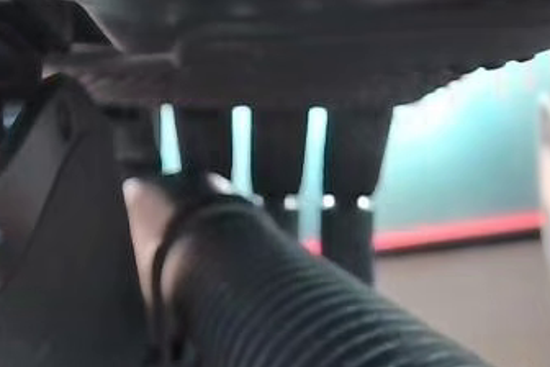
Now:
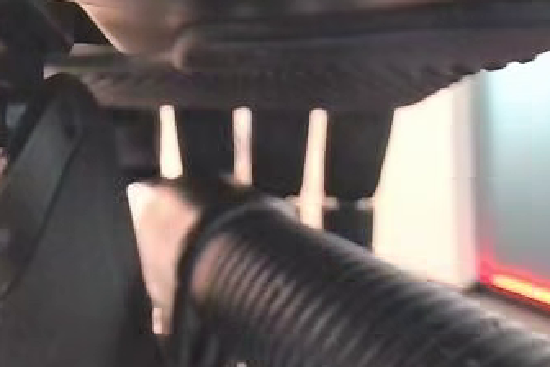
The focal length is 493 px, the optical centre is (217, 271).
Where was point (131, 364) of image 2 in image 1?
on the gripper
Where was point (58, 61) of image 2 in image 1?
on the gripper
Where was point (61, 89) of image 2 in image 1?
on the gripper
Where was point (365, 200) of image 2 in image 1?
on the gripper
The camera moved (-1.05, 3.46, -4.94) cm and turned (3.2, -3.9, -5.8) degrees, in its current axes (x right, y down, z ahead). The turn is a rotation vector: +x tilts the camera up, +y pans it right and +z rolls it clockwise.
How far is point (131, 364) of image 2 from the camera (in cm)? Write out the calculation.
Match in image 1: it moves with the camera, so can't triangulate
Depth by eye ~ 8.8 cm
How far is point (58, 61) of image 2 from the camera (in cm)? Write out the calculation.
Match in image 1: it moves with the camera, so can't triangulate
Depth by eye ~ 7.8 cm
